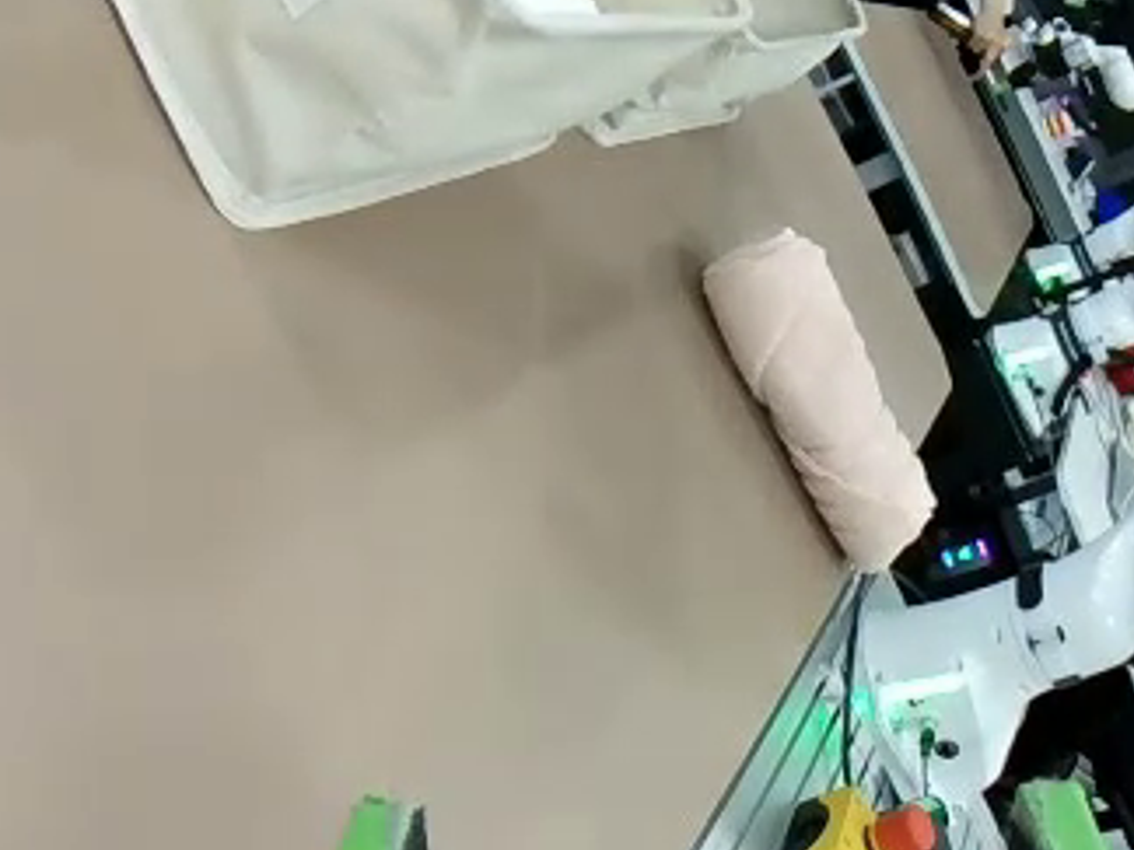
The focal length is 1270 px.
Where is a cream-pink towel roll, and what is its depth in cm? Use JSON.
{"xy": [771, 292], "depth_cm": 74.4}
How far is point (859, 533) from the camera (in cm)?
79.1
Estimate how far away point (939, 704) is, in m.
1.115
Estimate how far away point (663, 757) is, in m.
0.549
